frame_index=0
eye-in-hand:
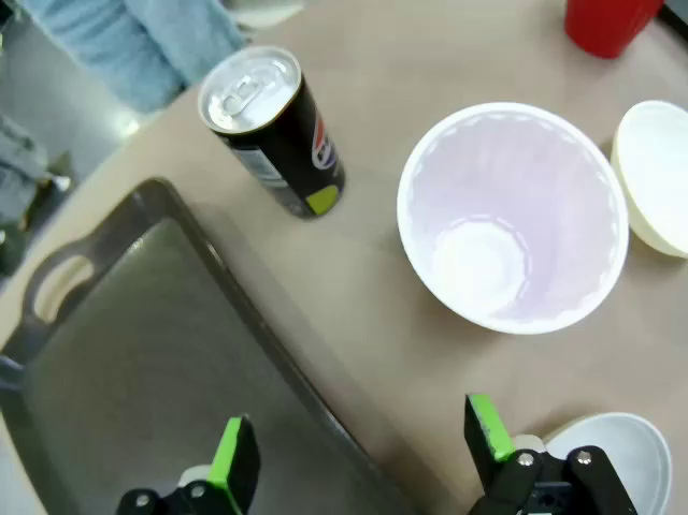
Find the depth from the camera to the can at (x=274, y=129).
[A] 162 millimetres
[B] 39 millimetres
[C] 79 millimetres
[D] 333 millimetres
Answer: [A]
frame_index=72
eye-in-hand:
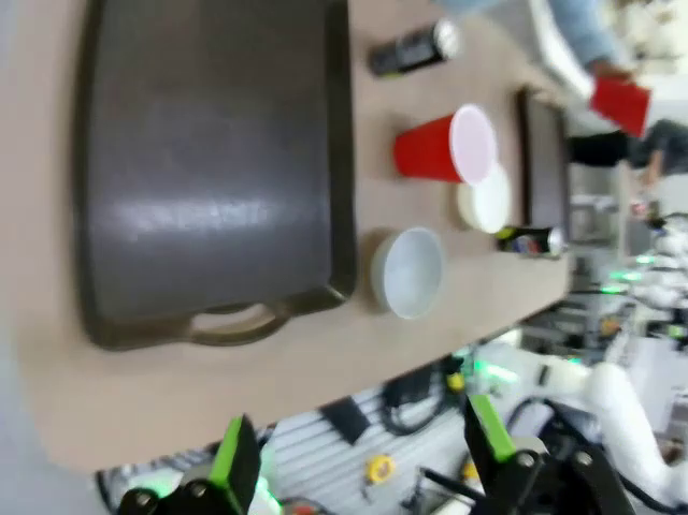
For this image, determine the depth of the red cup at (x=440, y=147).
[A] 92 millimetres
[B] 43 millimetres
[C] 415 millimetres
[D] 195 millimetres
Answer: [C]
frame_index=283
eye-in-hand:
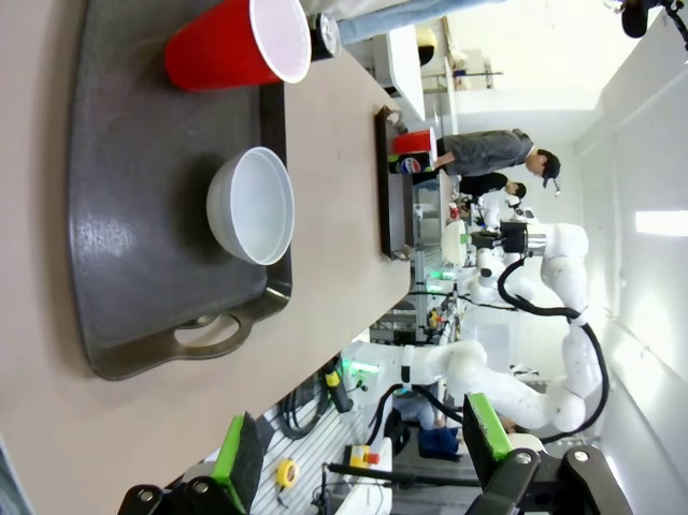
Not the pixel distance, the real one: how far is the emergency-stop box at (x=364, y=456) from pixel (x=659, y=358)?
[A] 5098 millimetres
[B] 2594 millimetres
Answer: [B]
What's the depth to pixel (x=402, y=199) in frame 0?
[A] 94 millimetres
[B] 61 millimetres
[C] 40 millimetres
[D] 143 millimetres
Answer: [D]
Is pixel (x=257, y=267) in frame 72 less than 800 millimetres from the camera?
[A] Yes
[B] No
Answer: [A]
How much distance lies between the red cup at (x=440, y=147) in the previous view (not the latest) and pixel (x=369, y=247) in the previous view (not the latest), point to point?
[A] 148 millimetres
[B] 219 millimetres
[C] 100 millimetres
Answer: [A]
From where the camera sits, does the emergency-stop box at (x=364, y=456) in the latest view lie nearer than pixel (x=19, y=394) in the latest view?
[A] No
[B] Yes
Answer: [A]
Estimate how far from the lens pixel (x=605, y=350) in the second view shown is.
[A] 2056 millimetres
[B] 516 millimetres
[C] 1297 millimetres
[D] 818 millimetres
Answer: [A]
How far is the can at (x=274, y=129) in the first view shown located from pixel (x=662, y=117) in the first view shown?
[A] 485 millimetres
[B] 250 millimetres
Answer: [B]
